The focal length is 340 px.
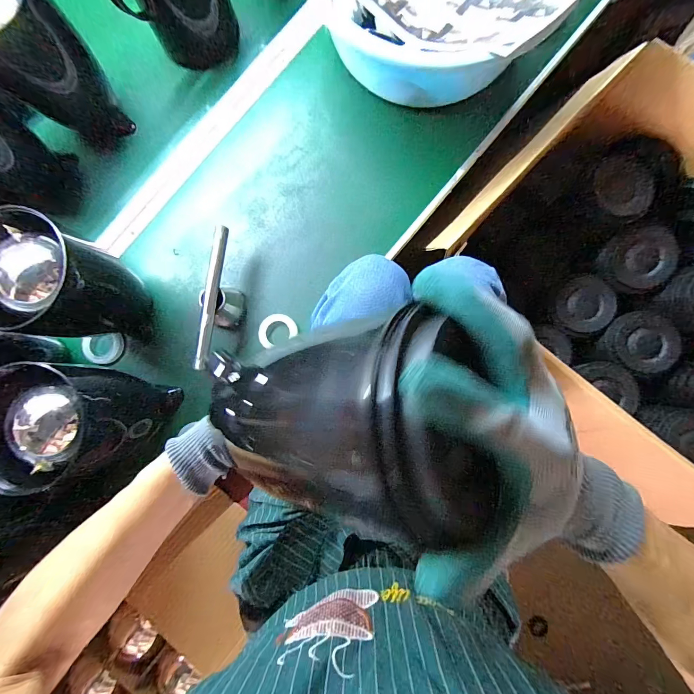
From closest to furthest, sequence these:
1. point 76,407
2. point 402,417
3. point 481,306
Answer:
point 402,417 → point 481,306 → point 76,407

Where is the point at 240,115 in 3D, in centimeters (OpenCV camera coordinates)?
(-17.6, -38.2, 56.6)

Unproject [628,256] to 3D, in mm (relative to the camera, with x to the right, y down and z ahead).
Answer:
(540, -174, 658)

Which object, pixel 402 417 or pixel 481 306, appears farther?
pixel 481 306

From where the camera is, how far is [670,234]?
62.7cm

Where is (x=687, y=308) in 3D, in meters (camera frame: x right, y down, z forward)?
(0.613, -0.068, 0.618)

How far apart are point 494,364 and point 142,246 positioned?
1.837ft

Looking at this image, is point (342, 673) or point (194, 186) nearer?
point (342, 673)

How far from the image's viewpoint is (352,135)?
1.765ft

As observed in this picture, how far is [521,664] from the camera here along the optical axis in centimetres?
24.6

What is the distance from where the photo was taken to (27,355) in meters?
0.466

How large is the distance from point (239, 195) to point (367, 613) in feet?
1.834

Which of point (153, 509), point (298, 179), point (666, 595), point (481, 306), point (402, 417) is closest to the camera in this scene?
point (402, 417)

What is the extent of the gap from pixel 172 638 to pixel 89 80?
0.885 m

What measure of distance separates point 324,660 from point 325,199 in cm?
54.3

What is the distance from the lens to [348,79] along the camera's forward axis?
1.764 ft

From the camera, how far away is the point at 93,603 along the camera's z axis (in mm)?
276

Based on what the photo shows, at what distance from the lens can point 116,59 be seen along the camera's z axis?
1.822 feet

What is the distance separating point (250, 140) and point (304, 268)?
8.83 inches

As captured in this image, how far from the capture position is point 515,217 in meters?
0.697

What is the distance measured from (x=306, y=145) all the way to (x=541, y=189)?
0.465m

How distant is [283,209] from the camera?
540mm
